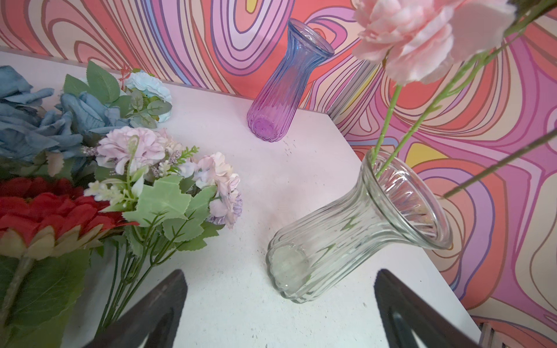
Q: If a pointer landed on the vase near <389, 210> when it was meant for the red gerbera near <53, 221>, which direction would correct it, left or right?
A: left
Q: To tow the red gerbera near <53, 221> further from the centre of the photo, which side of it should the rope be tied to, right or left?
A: left
